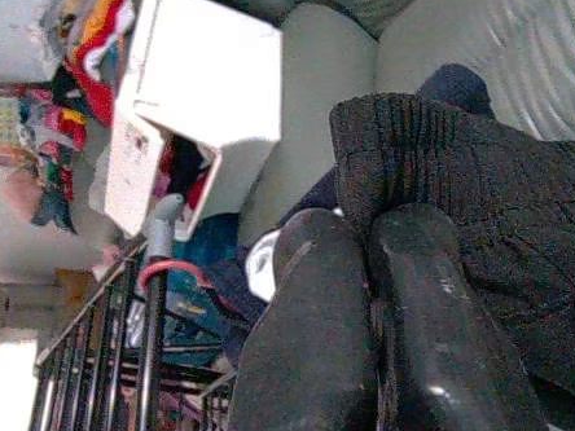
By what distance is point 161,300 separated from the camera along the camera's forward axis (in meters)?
0.465

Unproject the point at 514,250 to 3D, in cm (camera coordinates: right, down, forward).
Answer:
(5.0, 0.8, 11.1)

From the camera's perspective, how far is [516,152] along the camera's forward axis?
125mm

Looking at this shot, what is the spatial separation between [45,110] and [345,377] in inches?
59.69

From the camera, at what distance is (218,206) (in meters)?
1.044

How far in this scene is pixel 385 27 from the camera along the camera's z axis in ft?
3.367

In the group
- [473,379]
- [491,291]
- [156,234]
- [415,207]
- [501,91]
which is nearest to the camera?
[473,379]

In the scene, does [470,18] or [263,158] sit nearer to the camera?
[470,18]

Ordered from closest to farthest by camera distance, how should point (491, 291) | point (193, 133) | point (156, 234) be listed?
point (491, 291), point (156, 234), point (193, 133)

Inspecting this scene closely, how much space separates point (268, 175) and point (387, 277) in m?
0.927

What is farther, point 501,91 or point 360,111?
point 501,91

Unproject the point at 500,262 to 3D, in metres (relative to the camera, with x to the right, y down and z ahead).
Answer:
(0.046, 0.010, 0.111)

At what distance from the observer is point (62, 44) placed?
1.224 m

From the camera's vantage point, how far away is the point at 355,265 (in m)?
0.072

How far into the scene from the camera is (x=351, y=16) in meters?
1.045

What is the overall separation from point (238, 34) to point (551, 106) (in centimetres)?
64.7

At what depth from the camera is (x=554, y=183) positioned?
127mm

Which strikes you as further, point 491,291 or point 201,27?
point 201,27

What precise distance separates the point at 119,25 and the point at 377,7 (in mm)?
551

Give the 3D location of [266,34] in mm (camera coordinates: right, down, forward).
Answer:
(-43, -375, 1078)

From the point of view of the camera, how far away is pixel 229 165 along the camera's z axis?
0.949 meters

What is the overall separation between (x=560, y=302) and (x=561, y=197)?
29 millimetres

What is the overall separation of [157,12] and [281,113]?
29.4 cm
